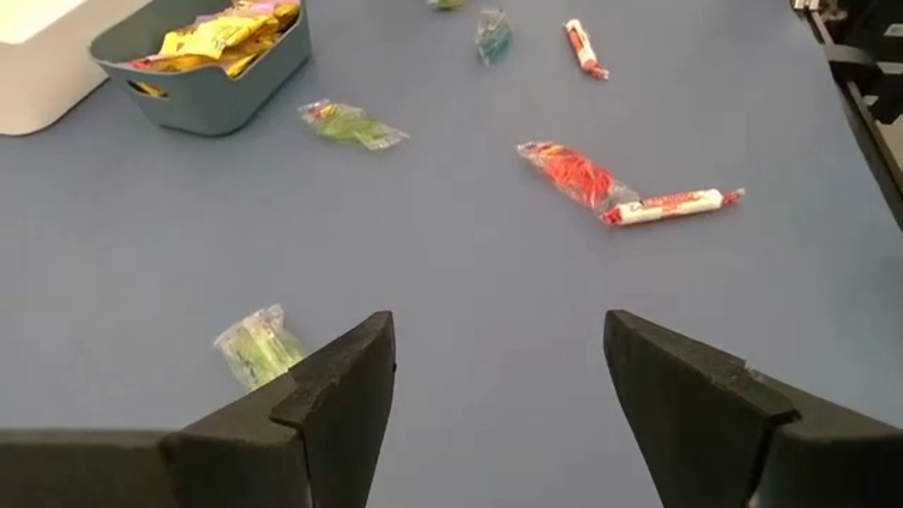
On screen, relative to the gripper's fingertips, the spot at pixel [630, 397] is lower.
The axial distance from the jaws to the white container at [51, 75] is 10.9 inches.
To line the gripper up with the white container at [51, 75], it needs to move 12.6 inches left.
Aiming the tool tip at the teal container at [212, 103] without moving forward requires 7.1 inches left and 1.9 inches up.
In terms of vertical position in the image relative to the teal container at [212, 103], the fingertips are further down.
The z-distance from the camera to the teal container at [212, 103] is 12.4 inches.
